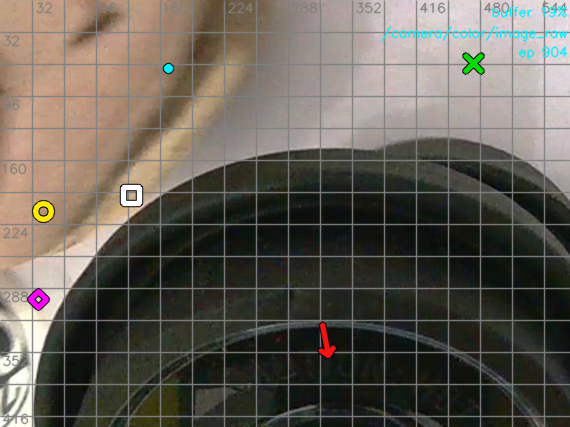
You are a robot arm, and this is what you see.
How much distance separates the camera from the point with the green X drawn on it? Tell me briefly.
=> 16.4 cm.
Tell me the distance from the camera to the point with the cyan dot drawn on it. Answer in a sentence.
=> That's 10.4 cm.
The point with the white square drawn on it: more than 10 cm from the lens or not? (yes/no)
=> Yes
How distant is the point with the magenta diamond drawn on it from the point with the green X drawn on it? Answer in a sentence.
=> It comes to 15.2 cm.
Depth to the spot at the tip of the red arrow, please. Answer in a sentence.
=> The camera is 7.3 cm from the spot at the tip of the red arrow.
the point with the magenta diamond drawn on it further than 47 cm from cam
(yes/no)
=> No
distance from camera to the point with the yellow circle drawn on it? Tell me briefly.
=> Maybe 11.2 cm.
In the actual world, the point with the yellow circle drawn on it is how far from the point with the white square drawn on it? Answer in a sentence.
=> The distance is about 2.6 cm.
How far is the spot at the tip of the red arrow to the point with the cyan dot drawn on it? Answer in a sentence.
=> It's about 5.4 cm.
